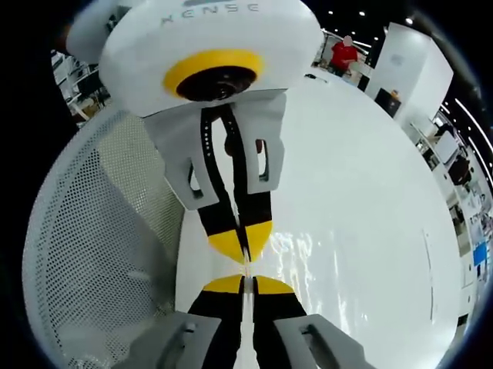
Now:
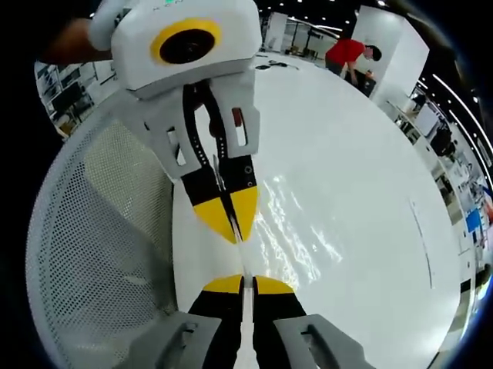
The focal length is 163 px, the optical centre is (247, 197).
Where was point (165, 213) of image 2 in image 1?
[177, 209]
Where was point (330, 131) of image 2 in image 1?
[351, 150]
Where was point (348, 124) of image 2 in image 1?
[369, 145]
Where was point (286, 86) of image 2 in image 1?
[313, 99]
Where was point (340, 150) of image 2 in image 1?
[358, 170]
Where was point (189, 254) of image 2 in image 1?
[195, 253]
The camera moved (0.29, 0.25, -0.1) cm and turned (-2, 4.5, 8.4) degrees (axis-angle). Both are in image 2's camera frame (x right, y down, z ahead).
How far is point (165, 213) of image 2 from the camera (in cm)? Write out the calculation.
Same point in image 1: (177, 209)
Lens distortion: too large to triangulate
Depth by eye ≈ 21.6 cm
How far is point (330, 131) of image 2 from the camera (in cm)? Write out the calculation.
Same point in image 1: (351, 150)
Lens distortion: too large to triangulate
Depth by eye ≈ 37.0 cm
